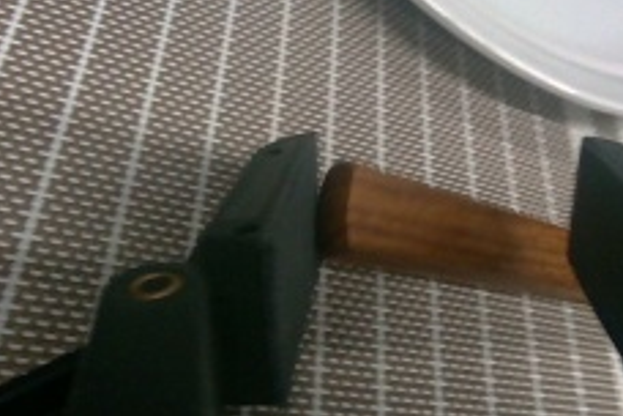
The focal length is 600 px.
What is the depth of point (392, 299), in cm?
12.1
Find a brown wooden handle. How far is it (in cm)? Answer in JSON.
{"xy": [403, 225], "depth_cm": 9.6}
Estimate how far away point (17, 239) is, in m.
0.093
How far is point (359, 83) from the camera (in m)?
0.144
